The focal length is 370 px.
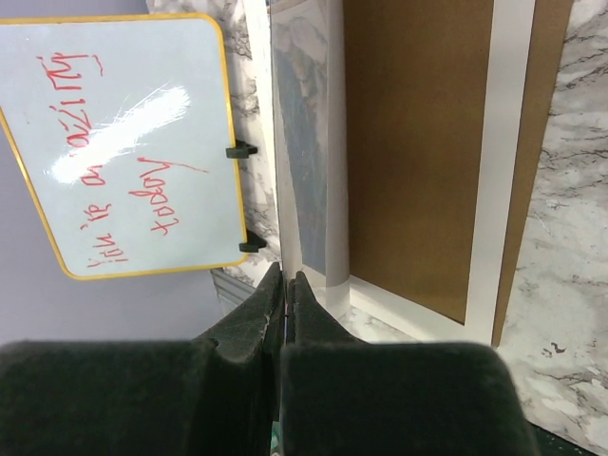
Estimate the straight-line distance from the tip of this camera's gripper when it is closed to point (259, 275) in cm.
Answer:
50.6

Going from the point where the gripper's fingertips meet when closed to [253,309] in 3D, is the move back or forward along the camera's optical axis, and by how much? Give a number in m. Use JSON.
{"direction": "back", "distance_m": 0.048}

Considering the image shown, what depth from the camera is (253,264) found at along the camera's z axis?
649mm

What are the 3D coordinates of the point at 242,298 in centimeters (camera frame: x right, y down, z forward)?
(-12.8, 13.5, 74.1)

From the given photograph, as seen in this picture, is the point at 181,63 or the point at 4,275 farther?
the point at 4,275

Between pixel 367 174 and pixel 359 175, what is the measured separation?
11 mm

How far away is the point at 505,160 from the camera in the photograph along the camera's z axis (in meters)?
0.268

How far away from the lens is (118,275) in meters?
0.573

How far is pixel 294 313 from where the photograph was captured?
0.098m

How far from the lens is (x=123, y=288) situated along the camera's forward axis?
0.701 metres

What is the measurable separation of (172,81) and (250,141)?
12.1cm

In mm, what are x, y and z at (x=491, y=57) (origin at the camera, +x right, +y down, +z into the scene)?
(125, -117, 250)

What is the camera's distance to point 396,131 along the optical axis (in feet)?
1.078

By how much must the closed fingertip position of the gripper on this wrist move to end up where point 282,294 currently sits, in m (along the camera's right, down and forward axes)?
(-0.002, 0.001, -0.031)

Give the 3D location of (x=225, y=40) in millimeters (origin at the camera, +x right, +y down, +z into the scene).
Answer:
(-103, -240, 466)

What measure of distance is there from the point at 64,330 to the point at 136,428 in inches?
29.92

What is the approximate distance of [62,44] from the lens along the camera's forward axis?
422 millimetres

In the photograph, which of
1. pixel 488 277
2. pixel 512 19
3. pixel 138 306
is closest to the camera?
pixel 512 19

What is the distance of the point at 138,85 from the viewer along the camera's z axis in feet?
1.487

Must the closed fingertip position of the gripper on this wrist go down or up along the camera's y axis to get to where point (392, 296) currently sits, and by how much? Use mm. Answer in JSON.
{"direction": "down", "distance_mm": 54}

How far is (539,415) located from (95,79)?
591mm

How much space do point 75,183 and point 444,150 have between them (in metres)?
0.467

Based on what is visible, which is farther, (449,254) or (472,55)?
(449,254)

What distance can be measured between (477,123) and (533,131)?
0.039 metres

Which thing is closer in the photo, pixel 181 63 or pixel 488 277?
pixel 488 277

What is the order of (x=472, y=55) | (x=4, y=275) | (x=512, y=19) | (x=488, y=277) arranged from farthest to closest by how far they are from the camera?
(x=4, y=275) → (x=488, y=277) → (x=472, y=55) → (x=512, y=19)

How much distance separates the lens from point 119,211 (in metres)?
0.525
